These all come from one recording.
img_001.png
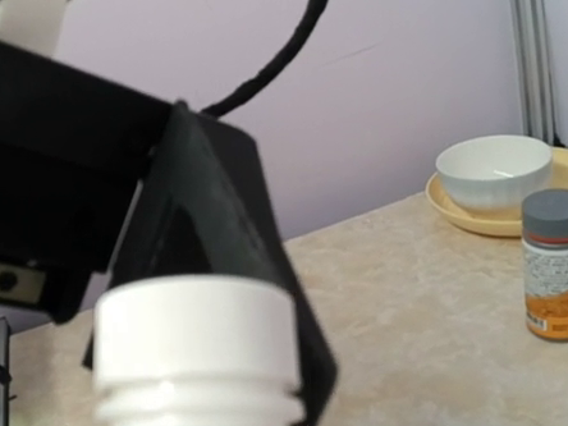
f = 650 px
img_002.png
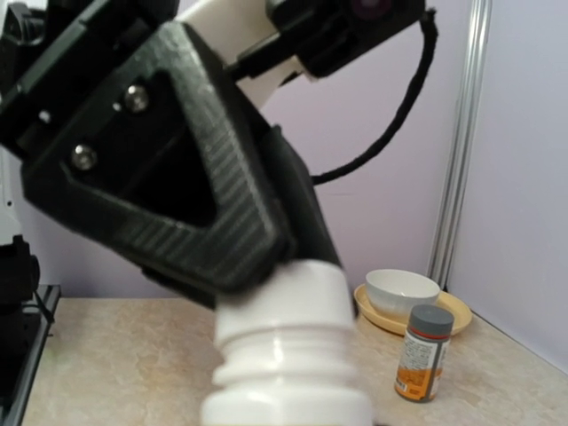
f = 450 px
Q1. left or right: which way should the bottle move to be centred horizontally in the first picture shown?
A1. right

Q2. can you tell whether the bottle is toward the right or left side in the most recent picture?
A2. right

